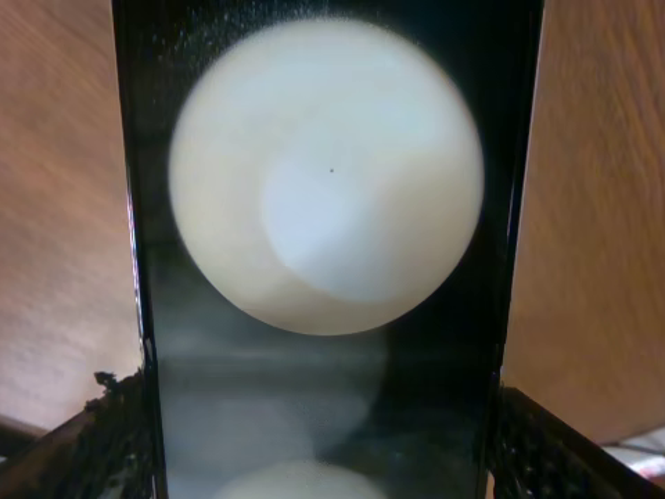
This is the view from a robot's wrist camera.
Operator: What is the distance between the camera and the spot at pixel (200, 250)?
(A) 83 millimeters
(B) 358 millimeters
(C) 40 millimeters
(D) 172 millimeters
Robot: A
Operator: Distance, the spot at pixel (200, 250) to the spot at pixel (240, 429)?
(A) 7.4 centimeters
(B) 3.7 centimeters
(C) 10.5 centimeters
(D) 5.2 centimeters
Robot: B
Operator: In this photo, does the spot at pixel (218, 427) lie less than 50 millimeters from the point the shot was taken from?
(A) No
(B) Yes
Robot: A
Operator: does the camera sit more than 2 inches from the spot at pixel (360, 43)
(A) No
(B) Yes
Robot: B
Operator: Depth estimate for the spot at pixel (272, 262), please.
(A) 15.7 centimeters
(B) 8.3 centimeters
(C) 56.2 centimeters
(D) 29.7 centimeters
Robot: B
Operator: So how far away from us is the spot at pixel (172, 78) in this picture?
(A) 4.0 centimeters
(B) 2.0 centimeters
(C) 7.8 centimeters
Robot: C
